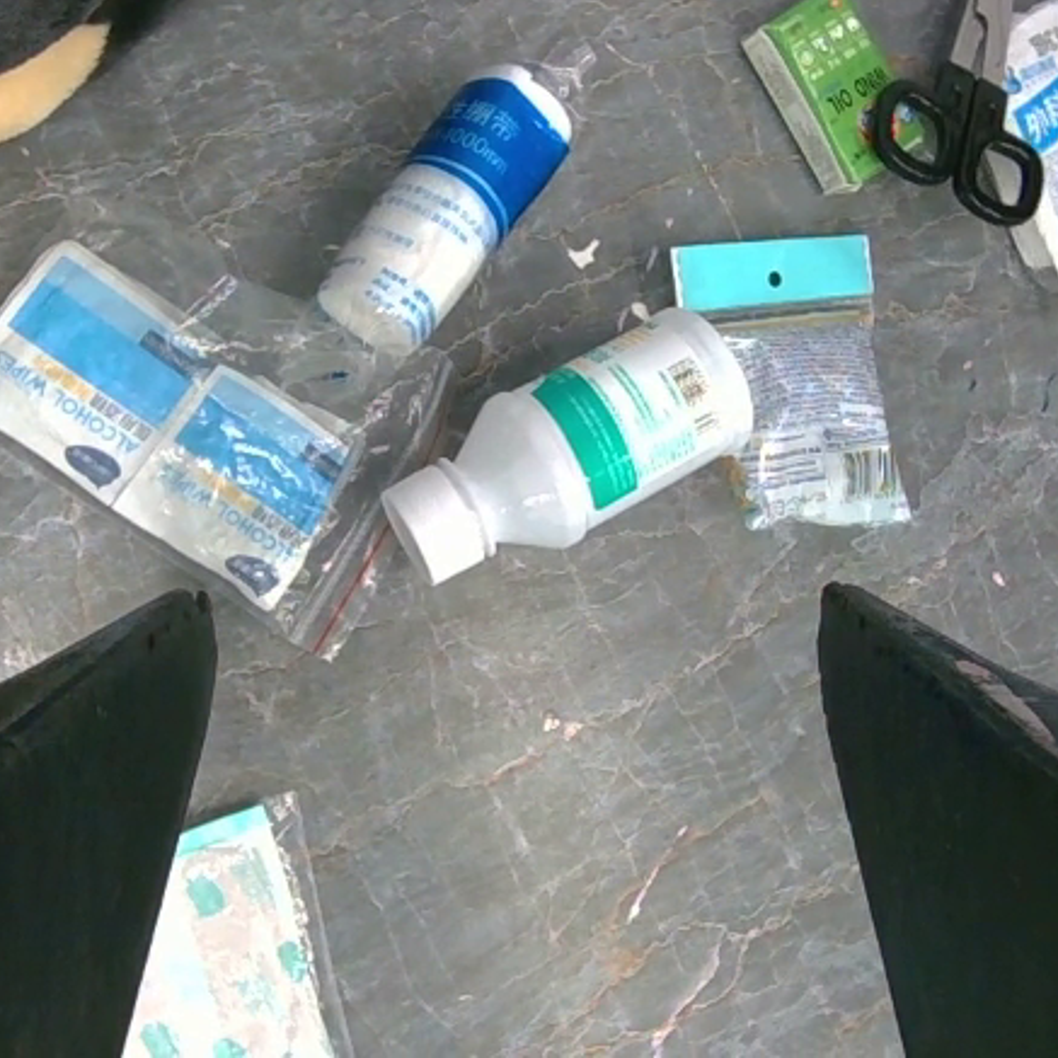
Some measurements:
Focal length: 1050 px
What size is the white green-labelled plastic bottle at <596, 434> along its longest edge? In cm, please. 10.2 cm.
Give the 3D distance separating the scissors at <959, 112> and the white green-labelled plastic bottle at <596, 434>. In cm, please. 17.0 cm.
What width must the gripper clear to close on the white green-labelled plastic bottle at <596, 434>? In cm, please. 4.1 cm.
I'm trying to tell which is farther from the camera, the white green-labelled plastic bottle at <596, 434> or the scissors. The scissors.
